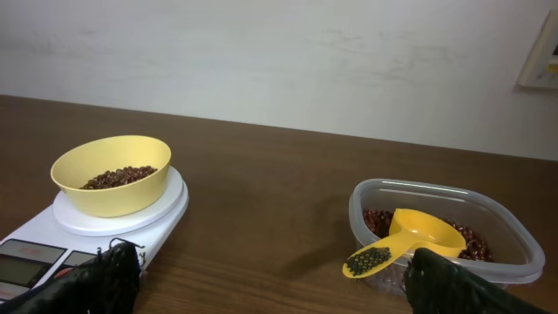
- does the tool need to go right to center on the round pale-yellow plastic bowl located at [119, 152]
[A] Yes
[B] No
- B
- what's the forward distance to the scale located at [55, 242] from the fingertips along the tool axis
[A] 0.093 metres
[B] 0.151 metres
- B
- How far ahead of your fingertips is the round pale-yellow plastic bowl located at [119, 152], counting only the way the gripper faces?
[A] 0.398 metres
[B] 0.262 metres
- B
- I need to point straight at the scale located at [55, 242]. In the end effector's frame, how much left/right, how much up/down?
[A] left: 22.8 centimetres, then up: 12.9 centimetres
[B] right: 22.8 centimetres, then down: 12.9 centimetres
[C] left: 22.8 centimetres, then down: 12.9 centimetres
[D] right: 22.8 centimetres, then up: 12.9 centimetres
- C
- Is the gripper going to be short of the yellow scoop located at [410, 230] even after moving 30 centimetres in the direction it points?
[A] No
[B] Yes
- A
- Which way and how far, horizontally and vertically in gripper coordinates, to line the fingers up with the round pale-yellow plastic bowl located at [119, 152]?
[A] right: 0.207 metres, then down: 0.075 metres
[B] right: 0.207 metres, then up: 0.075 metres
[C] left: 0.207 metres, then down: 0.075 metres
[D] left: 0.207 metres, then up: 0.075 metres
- C
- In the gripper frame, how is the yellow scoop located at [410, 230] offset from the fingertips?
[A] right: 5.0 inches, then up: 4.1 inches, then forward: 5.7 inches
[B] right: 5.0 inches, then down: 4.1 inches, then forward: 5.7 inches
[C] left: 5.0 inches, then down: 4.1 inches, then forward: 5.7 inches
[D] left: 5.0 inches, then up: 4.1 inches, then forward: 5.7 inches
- B
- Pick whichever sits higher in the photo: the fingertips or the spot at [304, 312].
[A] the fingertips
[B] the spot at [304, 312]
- A
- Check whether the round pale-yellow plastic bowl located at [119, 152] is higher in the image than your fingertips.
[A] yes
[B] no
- A
